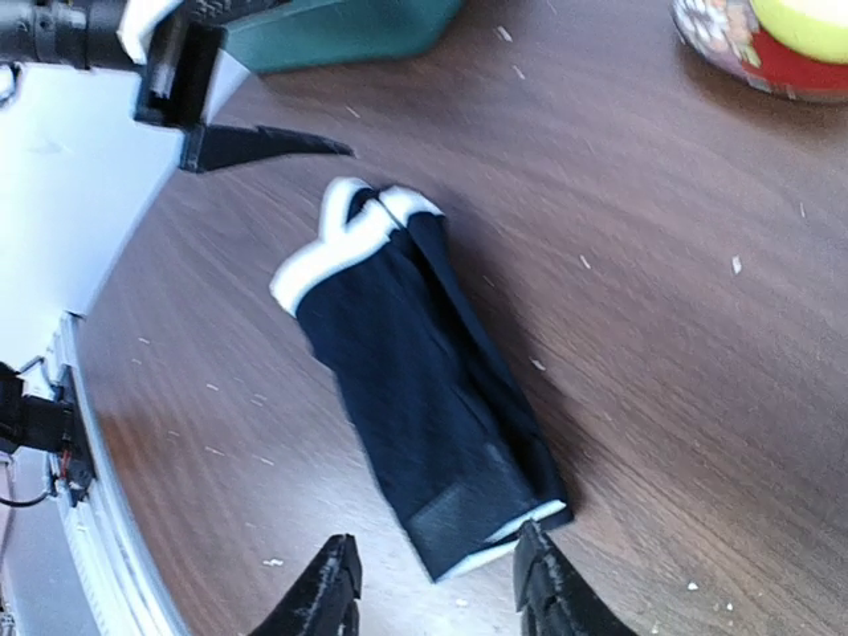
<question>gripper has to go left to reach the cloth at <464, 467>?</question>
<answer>nope</answer>
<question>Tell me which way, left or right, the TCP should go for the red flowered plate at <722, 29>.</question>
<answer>Right, I think.</answer>
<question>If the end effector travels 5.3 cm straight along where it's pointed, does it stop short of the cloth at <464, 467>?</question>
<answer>yep</answer>
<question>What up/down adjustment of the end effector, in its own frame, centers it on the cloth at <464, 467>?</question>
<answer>Move the gripper 0.046 m down.</answer>
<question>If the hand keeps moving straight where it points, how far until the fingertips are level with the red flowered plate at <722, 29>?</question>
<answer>0.216 m from the fingertips.</answer>
